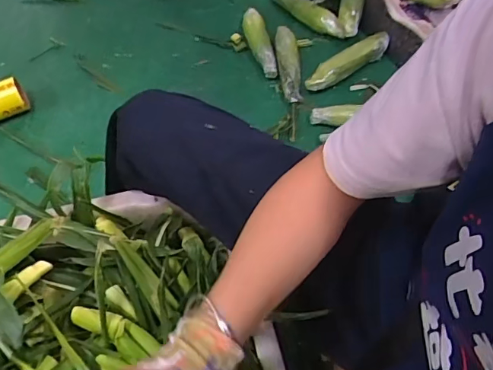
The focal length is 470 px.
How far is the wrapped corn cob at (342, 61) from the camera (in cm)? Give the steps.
Endpoints: (305, 86), (389, 38)
Real size ≈ 24.3 cm
Apparent size = √((389 − 305)² + (86 − 38)²) = 97 px
Depth = focal length × real size / apparent size = 470 × 24.3 / 97 = 117.7 cm
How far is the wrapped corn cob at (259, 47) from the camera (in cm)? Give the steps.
Endpoints: (248, 8), (271, 79)
Real size ≈ 20.3 cm
Apparent size = √((271 − 248)² + (79 − 8)²) = 75 px
Depth = focal length × real size / apparent size = 470 × 20.3 / 75 = 127.2 cm
